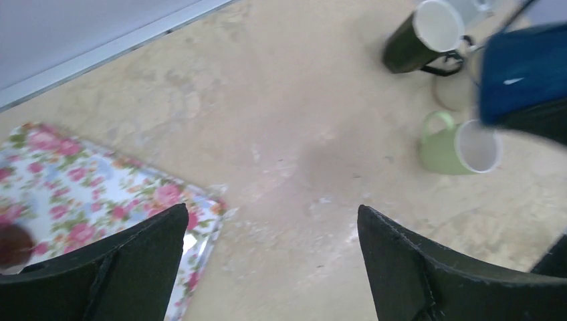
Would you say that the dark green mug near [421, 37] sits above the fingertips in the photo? Yes.
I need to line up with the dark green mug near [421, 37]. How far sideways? The side-to-side move that centers the gripper on the dark green mug near [421, 37] is 0.203 m to the right.
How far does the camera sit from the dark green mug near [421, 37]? The dark green mug near [421, 37] appears at a camera distance of 0.413 m.
